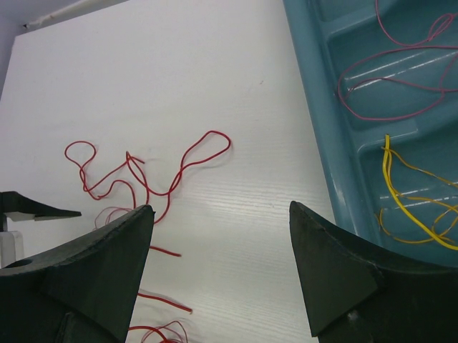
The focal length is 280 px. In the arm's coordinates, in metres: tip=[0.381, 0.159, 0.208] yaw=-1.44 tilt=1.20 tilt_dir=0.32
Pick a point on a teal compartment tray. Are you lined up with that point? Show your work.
Teal compartment tray: at (336, 33)
Where the gripper would land if it went straight down: (299, 232)
Error right in the image ≈ 0.065 m
Error up in the image ≈ 0.183 m
Image right, in the arm's axes = (cos(yaw), sin(yaw)) = (cos(-1.44), sin(-1.44)) = (0.130, -0.991)
Image up, in the arm's axes = (-sin(yaw), cos(yaw)) = (0.991, 0.130)
Move = error right × image right + error up × image up = 0.065 × (0.130, -0.991) + 0.183 × (0.991, 0.130) = (0.190, -0.041) m
New position = tip + move = (0.381, 0.159) + (0.190, -0.041) = (0.571, 0.118) m
Length of the move = √(0.190² + (-0.041)²) = 0.194 m
Lined up (within 0.02 m)? 0.194 ≥ 0.02, so no
